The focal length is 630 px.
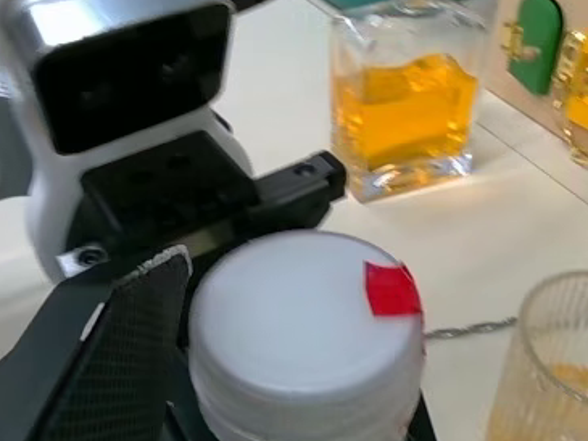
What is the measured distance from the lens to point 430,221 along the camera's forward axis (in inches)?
16.40

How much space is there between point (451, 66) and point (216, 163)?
0.278m

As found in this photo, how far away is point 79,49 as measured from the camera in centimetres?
11.4

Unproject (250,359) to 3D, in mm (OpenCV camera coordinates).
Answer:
(-7, 21, 97)

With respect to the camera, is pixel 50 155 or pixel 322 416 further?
pixel 50 155

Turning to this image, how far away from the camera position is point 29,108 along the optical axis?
13.0 centimetres

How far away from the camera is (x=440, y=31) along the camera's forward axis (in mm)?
384

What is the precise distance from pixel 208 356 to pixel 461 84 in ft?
1.135

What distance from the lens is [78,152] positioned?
0.145 metres

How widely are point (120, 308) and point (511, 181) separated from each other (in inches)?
16.23

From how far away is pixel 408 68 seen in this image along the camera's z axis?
0.388 metres

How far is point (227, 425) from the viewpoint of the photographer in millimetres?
102

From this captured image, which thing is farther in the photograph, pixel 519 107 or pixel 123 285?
pixel 519 107

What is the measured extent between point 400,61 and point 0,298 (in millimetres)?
273

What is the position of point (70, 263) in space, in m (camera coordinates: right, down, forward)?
(-0.050, 0.010, 0.144)

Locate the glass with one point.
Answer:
(572, 404)

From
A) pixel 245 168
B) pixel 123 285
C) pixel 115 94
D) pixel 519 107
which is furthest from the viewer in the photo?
pixel 519 107

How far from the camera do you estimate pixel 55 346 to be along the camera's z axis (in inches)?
2.69
